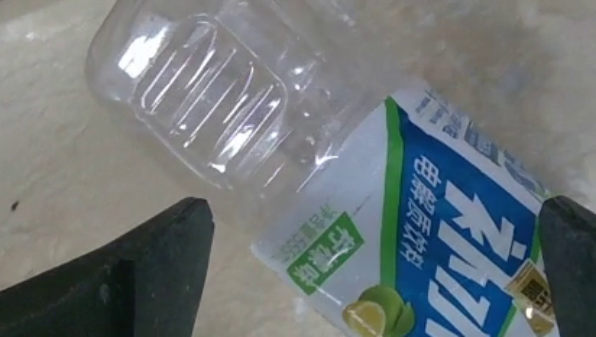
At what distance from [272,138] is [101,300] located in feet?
0.318

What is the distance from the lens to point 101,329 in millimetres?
97

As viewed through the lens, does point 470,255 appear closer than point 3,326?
No

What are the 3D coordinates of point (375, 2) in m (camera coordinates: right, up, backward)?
(0.025, 0.054, -0.199)

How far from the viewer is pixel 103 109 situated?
0.769ft

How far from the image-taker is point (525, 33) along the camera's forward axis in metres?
0.187

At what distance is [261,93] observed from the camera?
0.614ft

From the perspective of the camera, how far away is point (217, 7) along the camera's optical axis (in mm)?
187

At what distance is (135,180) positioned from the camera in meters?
0.242

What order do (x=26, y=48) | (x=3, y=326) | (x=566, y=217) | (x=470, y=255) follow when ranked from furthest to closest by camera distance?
1. (x=26, y=48)
2. (x=470, y=255)
3. (x=566, y=217)
4. (x=3, y=326)

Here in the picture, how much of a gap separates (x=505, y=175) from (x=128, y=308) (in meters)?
0.091

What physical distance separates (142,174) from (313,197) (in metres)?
0.100

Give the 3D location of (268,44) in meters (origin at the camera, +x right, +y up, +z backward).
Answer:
(-0.008, 0.037, -0.185)

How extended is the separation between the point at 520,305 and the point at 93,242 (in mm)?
171

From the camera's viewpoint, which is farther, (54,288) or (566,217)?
(566,217)

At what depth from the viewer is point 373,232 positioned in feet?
0.509

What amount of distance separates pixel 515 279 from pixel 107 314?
0.092 m

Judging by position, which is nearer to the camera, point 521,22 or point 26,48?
point 521,22

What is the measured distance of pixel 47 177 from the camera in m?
0.254

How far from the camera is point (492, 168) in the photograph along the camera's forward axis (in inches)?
5.84

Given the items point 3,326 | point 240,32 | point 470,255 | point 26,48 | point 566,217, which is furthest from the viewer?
point 26,48

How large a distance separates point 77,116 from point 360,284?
0.139 metres

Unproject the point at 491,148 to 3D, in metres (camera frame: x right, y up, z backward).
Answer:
(0.049, 0.005, -0.155)
